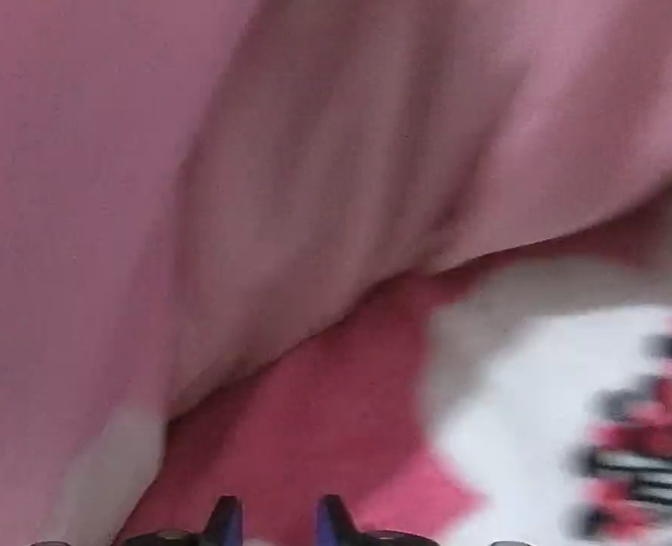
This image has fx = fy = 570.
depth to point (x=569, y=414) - 6.6 inches
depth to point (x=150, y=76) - 4.4 inches
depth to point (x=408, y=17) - 6.1 inches
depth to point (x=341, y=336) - 9.2 inches
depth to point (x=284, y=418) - 8.7 inches
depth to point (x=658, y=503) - 5.3 inches
